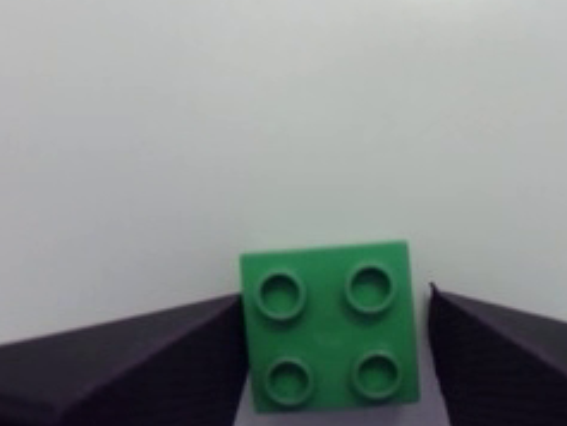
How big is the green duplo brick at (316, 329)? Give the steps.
Actual size ≈ 3.1 cm
Edges: (247, 335), (412, 321)
Size in the image = √((412 − 247)² + (335 − 321)²) = 166 px
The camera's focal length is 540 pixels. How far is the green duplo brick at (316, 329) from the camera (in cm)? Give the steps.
Depth = focal length × actual size / size in the image = 540 × 3.1 / 166 = 10.1 cm
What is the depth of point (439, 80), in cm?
12.1
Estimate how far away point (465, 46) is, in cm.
12.2
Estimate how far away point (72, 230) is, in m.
0.118
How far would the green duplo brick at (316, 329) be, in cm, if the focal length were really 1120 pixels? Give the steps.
Depth = focal length × actual size / size in the image = 1120 × 3.1 / 166 = 20.9 cm
